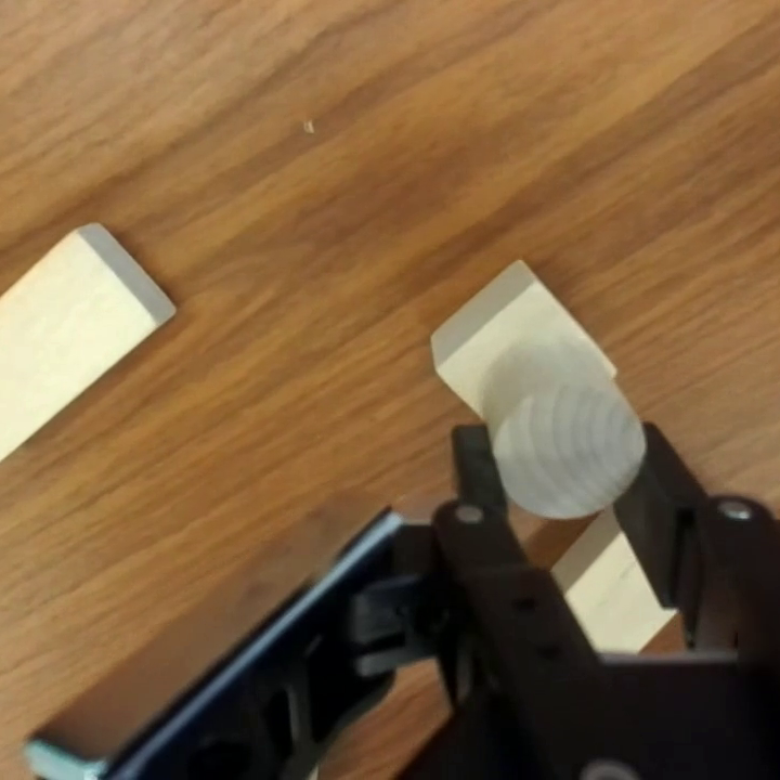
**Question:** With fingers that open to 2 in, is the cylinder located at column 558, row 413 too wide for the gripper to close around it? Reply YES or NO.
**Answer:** NO

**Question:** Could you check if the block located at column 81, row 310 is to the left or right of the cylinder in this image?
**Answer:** left

